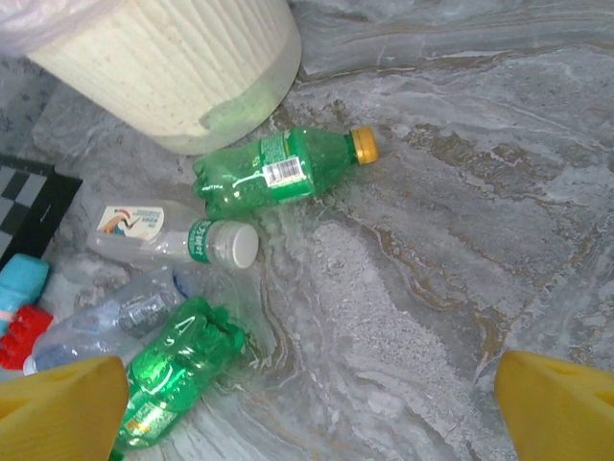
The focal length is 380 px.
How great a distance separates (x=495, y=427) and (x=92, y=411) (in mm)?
234

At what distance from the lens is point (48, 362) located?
13.16 inches

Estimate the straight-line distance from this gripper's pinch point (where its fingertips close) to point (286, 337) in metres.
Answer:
0.218

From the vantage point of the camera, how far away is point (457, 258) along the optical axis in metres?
0.274

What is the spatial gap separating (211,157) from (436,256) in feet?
0.672

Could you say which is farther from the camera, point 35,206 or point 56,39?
point 35,206

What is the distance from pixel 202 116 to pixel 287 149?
0.116 meters

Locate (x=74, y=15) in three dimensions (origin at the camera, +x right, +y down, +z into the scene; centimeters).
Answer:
(-15.3, -14.0, 24.2)

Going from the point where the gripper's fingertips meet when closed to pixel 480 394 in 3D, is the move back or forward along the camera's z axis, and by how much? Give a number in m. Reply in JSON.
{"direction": "forward", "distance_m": 0.144}

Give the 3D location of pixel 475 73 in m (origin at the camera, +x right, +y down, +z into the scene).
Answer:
(0.147, -0.138, 0.326)

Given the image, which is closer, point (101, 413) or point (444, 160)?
point (101, 413)

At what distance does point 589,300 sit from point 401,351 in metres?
0.123

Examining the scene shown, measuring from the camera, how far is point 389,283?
11.31 inches

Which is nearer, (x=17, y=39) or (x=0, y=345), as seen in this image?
(x=17, y=39)

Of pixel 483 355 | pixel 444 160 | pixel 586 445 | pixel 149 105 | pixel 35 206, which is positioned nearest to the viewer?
pixel 586 445

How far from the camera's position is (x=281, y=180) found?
30.5 cm

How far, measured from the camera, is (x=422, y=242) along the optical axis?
28.9cm

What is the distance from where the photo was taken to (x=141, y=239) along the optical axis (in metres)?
0.327

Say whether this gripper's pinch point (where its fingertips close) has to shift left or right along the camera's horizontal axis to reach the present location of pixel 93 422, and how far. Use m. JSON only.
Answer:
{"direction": "left", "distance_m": 0.048}

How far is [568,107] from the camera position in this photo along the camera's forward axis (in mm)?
283

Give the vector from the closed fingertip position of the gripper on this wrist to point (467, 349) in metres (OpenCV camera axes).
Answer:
(0.106, 0.044, 0.157)

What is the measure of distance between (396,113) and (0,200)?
1.664 feet

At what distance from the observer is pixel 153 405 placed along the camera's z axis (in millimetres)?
266

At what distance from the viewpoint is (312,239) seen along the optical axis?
0.329 m

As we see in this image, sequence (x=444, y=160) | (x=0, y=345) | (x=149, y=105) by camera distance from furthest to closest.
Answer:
(x=0, y=345) → (x=149, y=105) → (x=444, y=160)

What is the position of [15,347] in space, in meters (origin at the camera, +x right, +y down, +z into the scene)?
(-0.315, 0.125, 0.399)

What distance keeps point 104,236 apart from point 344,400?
25.7 centimetres
